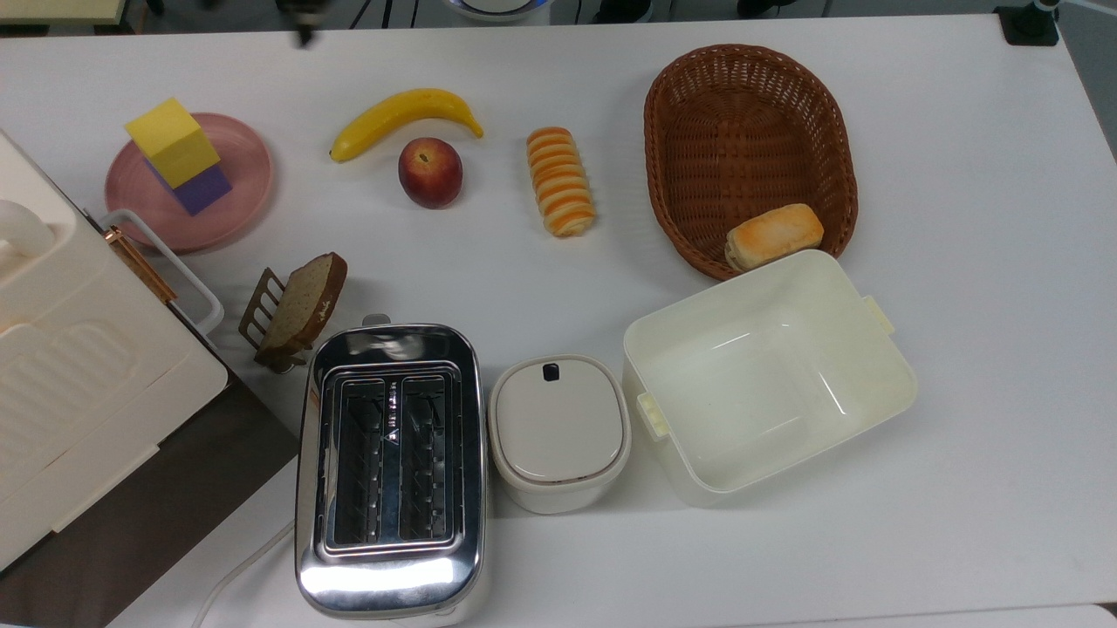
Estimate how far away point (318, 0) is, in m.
0.578
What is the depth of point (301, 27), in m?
0.611
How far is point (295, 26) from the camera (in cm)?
60.6
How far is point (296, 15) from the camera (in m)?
0.601
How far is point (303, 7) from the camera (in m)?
0.592
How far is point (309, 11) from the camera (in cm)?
60.2
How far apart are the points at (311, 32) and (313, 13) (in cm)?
1.5
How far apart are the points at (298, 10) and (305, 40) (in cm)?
2.8
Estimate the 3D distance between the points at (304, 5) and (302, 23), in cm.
1.9
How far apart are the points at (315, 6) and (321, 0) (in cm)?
0.7
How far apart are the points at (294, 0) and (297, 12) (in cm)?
1.7
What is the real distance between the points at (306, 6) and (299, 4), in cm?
0.5
